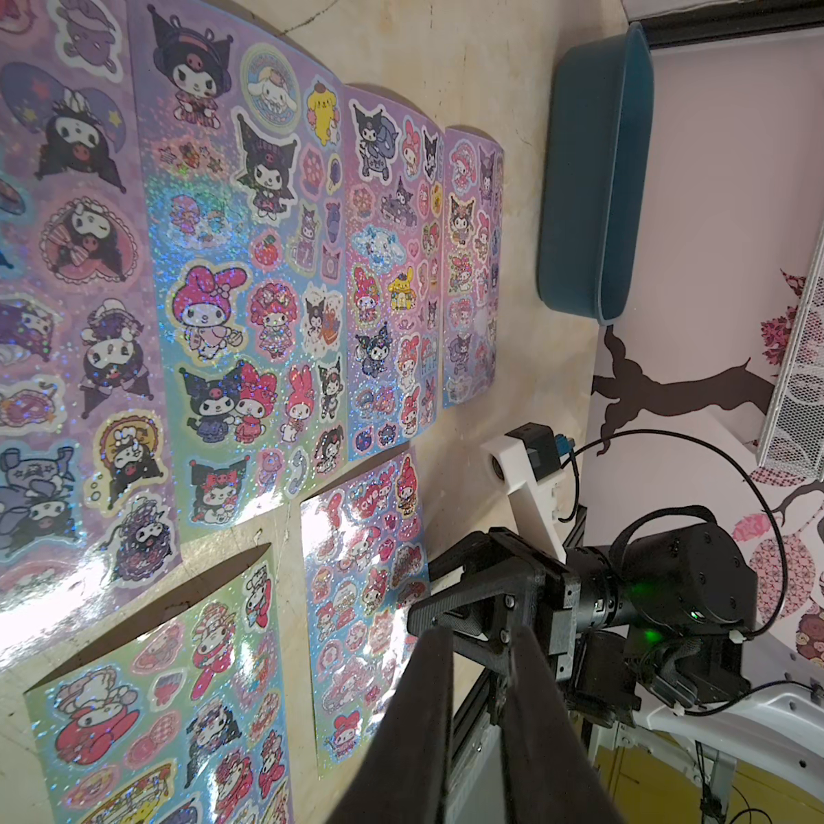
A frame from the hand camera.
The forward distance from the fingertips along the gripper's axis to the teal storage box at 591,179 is 37 cm.
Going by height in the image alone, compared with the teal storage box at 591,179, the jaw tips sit lower.
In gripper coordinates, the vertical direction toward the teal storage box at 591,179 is up.
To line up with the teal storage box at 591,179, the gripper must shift right.
